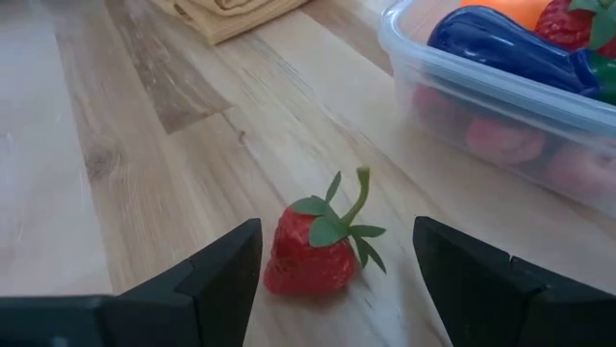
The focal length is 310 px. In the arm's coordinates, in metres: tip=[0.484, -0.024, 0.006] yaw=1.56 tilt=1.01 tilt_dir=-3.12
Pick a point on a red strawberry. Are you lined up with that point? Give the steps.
Red strawberry: at (315, 253)
Going straight down, the gripper lands at: (338, 228)
Gap right in the picture ≈ -0.008 m
Gap up in the picture ≈ -0.010 m
Picture right, in the arm's axes = (cos(yaw), sin(yaw)) = (cos(1.56), sin(1.56)) = (0.011, 1.000)
Picture up, in the arm's axes = (-sin(yaw), cos(yaw)) = (-1.000, 0.011)
Move = gap right × picture right + gap up × picture up = -0.008 × (0.011, 1.000) + (-0.010) × (-1.000, 0.011) = (0.010, -0.008) m
Target = tip + move = (0.484, -0.024) + (0.010, -0.008) = (0.494, -0.032) m
Distance to move = √(0.010² + (-0.008)²) = 0.013 m
Lined up (within 0.02 m)? 0.013 < 0.02, so yes
